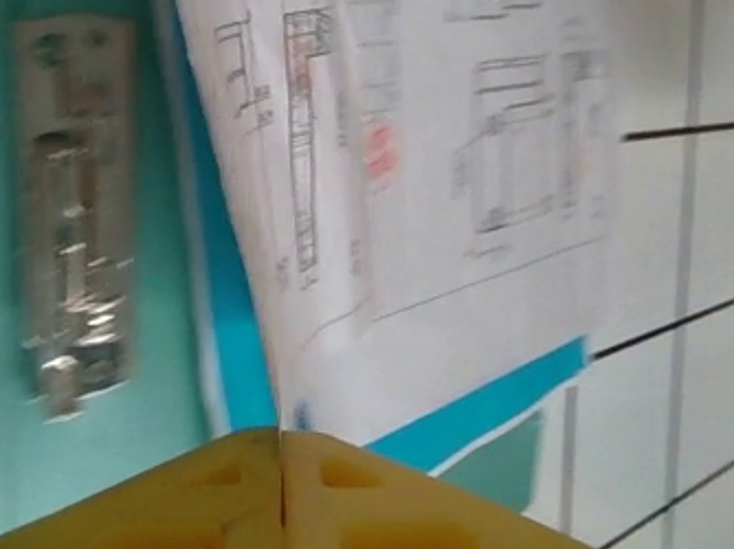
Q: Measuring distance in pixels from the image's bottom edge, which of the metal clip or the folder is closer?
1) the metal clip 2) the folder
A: 2
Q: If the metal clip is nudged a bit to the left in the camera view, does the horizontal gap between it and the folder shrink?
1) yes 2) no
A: 2
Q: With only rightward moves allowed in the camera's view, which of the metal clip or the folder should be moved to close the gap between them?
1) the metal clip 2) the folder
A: 1
